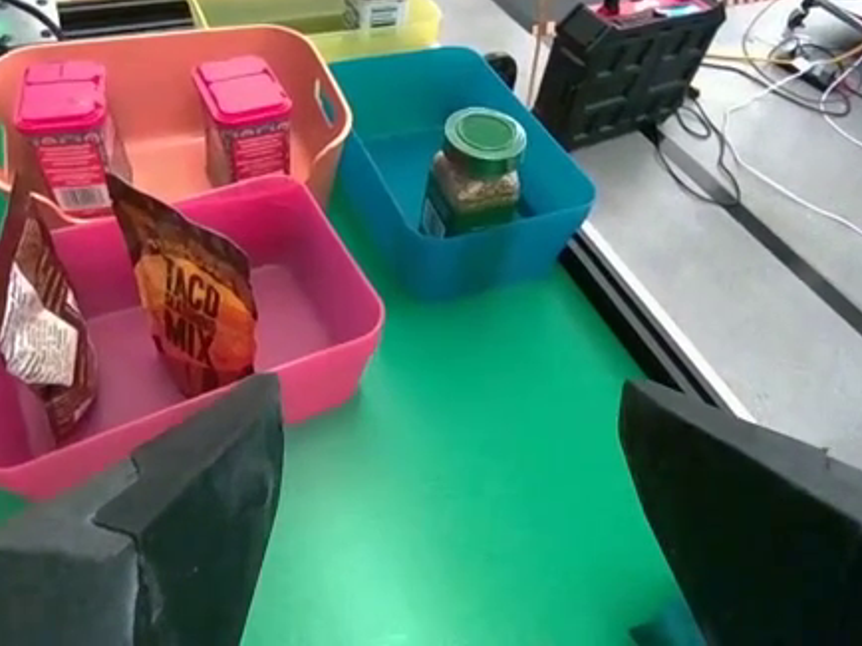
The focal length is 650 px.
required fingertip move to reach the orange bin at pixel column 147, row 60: 18 cm left, 5 cm up, 37 cm forward
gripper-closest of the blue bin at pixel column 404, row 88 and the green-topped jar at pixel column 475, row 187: the green-topped jar
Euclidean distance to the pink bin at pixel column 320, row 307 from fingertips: 28 cm
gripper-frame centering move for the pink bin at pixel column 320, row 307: 6 cm left, 9 cm down
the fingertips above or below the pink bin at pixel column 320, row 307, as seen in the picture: below
